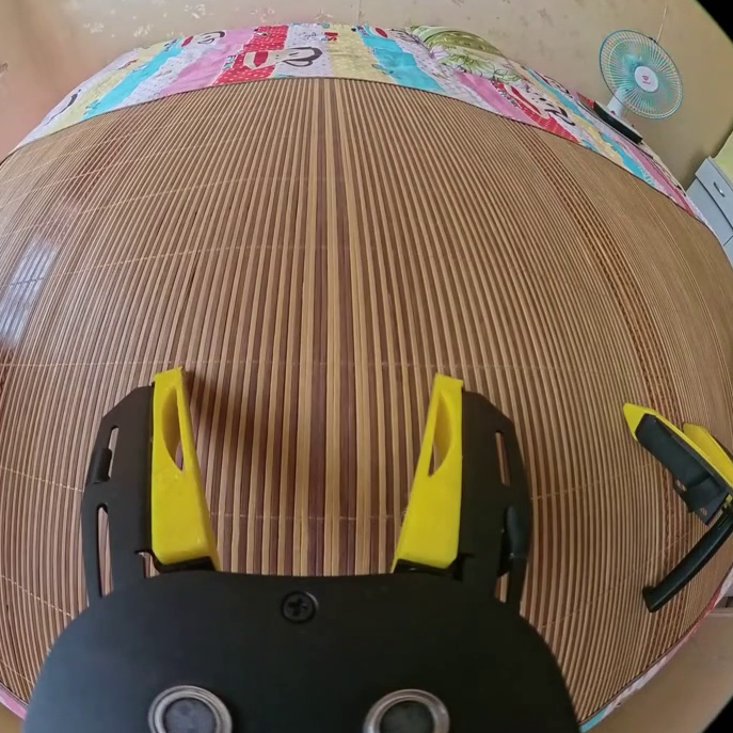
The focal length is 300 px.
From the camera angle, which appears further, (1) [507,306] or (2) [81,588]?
(1) [507,306]

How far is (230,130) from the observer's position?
32.0 centimetres

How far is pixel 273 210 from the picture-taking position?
25.9 centimetres

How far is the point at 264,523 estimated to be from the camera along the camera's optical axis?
15.7 cm

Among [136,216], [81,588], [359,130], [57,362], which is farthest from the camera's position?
[359,130]

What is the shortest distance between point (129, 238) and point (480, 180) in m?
0.412

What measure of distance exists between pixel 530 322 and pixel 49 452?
0.425 m

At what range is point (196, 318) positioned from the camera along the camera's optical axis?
20.7 centimetres

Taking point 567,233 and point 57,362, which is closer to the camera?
point 57,362

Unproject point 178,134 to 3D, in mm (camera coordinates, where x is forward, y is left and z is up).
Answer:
(312, 263, 355)

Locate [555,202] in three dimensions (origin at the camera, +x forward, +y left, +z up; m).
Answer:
(0.330, -0.260, 0.215)

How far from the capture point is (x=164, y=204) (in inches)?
9.99

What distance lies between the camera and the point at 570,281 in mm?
283

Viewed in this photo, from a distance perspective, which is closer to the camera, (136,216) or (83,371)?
(83,371)

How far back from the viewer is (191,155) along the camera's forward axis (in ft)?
0.960

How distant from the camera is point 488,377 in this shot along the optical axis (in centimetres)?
21.8

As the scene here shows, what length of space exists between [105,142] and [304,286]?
51.8 centimetres

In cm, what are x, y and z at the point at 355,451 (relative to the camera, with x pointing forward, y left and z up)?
(18.2, 0.6, -5.3)

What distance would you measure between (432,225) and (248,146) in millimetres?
256

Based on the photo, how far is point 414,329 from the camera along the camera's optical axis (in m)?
0.223

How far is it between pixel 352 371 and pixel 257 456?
0.083 metres

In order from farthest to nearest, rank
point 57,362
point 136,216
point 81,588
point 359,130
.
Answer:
point 359,130
point 136,216
point 57,362
point 81,588

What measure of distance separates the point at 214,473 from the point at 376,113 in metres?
0.522
